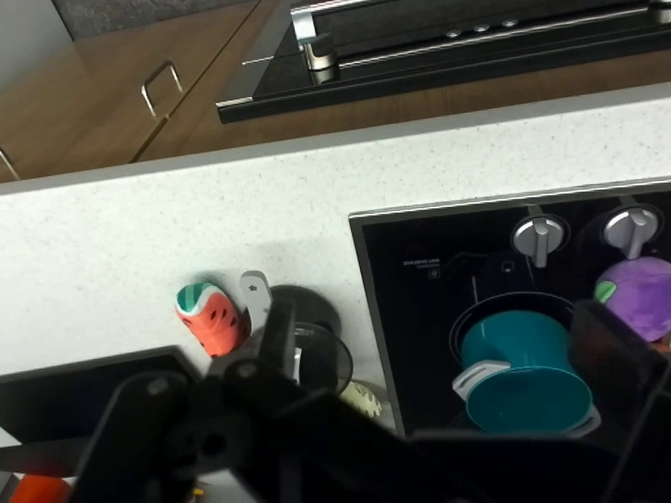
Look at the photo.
Which of pixel (x=648, y=325) and pixel (x=69, y=136) is the camera farther from? Answer in a sentence. Answer: Out of pixel (x=648, y=325) and pixel (x=69, y=136), the one further from the camera is pixel (x=69, y=136).
Work out how far pixel (x=61, y=76) is from the camera's viewpoint. Answer in centimetres. Answer in a sentence. Answer: Pixel (x=61, y=76) lies at roughly 98.1 centimeters from the camera.
What distance separates pixel (x=132, y=38) from the camera? Answer in centimetres. Answer in a sentence. Answer: The distance from the camera to pixel (x=132, y=38) is 113.3 centimeters.
Compute the depth of pixel (x=278, y=404) in camera coordinates. Answer in centimetres. Answer in a sentence. Answer: Along the camera's viewing axis, pixel (x=278, y=404) is 9.8 centimeters out.
What's the range from the camera to pixel (x=54, y=216)? Answer in centimetres. Answer in a sentence. Answer: Measured from the camera, pixel (x=54, y=216) is 51.3 centimeters away.
does the camera sit more than 80 centimeters from pixel (x=175, y=314)
(yes/no) Answer: no
